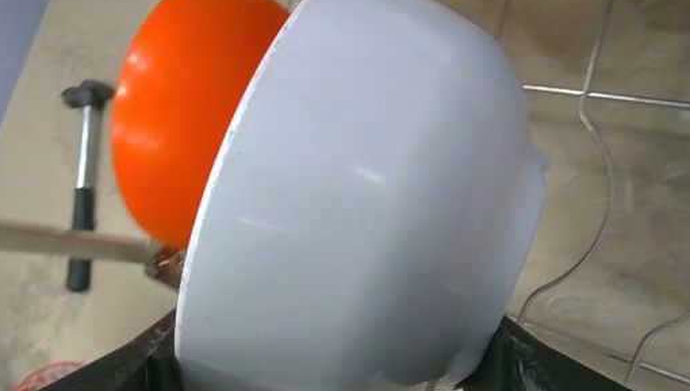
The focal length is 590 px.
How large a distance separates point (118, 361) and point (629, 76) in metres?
0.222

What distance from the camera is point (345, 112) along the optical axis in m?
0.094

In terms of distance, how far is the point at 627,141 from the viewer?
0.771 feet

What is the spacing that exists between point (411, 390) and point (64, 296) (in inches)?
17.07

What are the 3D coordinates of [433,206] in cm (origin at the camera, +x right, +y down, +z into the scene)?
(1.4, 0.2, 9.5)

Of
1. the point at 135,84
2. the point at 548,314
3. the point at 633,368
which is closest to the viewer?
the point at 135,84

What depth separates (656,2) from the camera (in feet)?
0.778

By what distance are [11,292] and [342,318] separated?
528 millimetres

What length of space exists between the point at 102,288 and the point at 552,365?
1.337ft

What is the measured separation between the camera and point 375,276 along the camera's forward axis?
0.304 feet

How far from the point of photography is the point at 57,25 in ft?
1.749

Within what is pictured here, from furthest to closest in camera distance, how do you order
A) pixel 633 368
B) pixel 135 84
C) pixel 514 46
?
pixel 514 46
pixel 633 368
pixel 135 84

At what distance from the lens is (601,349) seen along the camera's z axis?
22.8cm

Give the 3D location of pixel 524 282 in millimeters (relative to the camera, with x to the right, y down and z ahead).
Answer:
(77, 37, 251)

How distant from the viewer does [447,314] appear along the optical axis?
10.2cm

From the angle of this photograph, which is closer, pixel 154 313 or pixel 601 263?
pixel 601 263

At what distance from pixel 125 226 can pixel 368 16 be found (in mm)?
372

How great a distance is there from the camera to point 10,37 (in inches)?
22.90

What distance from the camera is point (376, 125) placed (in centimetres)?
9.4

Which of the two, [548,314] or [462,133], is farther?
[548,314]

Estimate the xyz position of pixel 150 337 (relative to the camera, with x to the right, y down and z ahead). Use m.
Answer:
(-0.036, 0.026, 0.107)

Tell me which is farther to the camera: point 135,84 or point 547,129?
point 547,129
